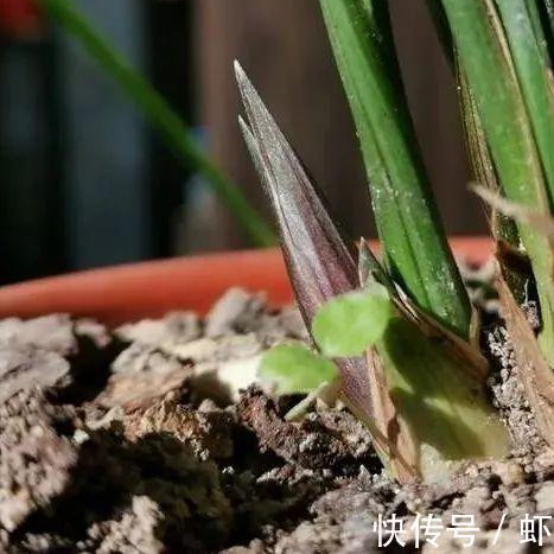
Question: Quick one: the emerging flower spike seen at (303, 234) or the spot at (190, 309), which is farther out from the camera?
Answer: the spot at (190, 309)

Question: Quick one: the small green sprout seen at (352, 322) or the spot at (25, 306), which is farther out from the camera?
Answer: the spot at (25, 306)

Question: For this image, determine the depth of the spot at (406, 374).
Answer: approximately 0.174 m

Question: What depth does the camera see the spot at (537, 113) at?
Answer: approximately 0.164 m

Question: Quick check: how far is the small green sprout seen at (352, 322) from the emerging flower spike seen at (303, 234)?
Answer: approximately 0.017 m

